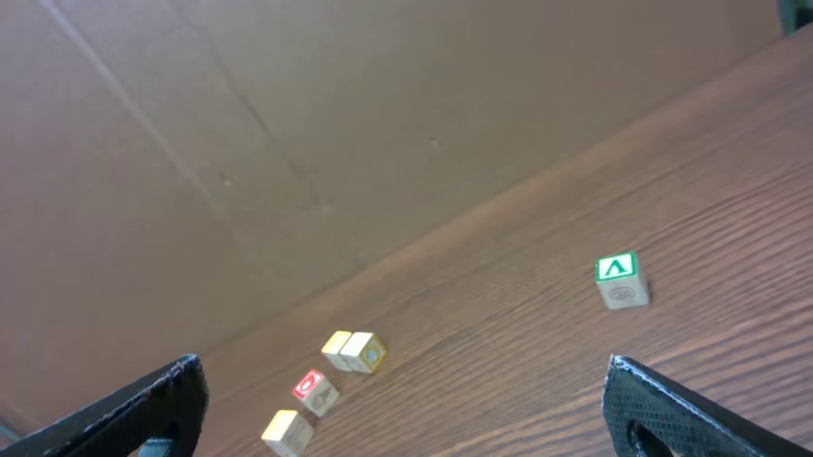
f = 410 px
**Q: lateral offset of the white block located at (332,348) from the end effector's fingertips. [cm] Digits only. Count right as positive.**
-8.0

**Is the printed pale block located at (362,351) positioned to the left or right of the gripper in this frame?**
left

**Still short of the printed pale block located at (362,351) after the jaws advance 20 cm straight ahead?**
Yes

